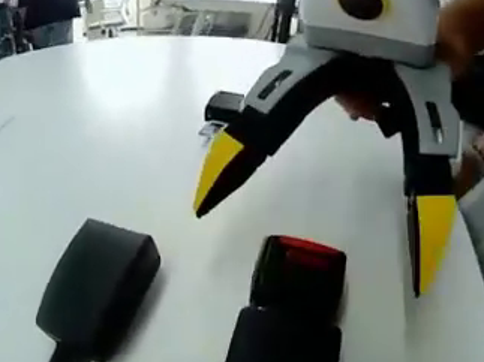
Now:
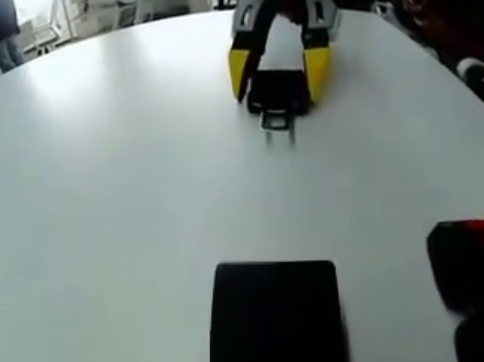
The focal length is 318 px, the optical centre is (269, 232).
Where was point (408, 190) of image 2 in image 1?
[276, 213]
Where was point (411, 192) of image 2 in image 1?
[278, 215]
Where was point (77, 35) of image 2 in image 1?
[143, 25]
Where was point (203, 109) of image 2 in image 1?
[161, 120]
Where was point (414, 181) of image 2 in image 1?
[287, 207]
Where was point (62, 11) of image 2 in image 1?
out of view
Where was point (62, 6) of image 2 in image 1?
out of view
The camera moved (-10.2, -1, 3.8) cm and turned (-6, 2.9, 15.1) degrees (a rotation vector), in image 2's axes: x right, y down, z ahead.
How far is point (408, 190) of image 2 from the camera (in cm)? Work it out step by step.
Match in image 1: (276, 213)
Lens distortion: too large to triangulate
Estimated depth ≈ 18.8 cm
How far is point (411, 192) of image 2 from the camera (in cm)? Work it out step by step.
Match in image 1: (278, 215)
Lens distortion: too large to triangulate
Estimated depth ≈ 18.7 cm
